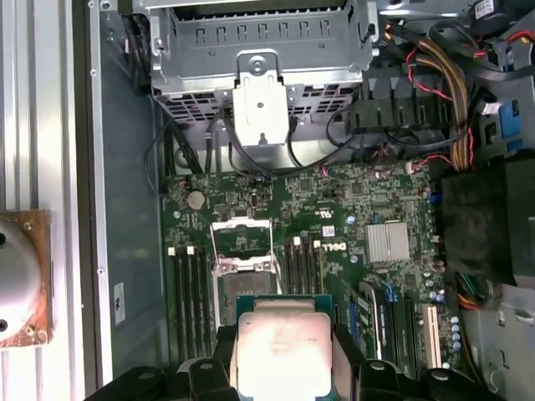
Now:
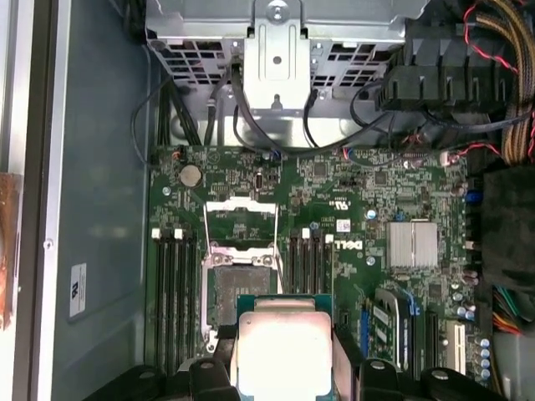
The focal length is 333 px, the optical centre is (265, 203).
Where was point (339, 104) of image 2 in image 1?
[317, 127]
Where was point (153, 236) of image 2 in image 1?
[169, 253]
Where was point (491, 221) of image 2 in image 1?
[448, 219]
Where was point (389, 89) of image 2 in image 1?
[353, 120]
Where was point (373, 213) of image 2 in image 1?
[352, 218]
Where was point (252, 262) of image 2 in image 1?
[254, 269]
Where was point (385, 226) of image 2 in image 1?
[364, 229]
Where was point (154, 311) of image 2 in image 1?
[175, 316]
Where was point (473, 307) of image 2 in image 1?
[442, 291]
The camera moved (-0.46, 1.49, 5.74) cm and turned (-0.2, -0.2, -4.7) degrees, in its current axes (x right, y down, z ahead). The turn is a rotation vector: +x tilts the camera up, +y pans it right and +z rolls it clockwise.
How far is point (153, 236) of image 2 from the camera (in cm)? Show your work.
Same point in image 1: (169, 253)
Lens distortion: small
Corrected for the turn = (169, 253) rotated by (0.2, 0.2, 4.7) degrees = (167, 244)
Disparity in x = 167 − 153 = 14 px
Pixels from centre = 167 − 265 = -98 px
Depth = (focal length × move right − pixels from centre × move ahead) / disparity = (333 × (-0.46) − (-98) × 5.74) / 14 = (-153.18 − (-562.52)) / 14 = 409.34 / 14 = 29.2 cm
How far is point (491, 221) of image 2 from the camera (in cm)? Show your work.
Same point in image 1: (448, 219)
Lens distortion: small
Corrected for the turn = (448, 219) rotated by (0.2, 0.2, 4.7) degrees = (448, 233)
Disparity in x = 448 − 491 = -43 px
Pixels from centre = 448 − 265 = 183 px
Depth = (focal length × move right − pixels from centre × move ahead) / disparity = (333 × (-0.46) − 183 × 5.74) / (-43) = (-153.18 − 1050.42) / (-43) = -1203.6 / (-43) = 28.0 cm
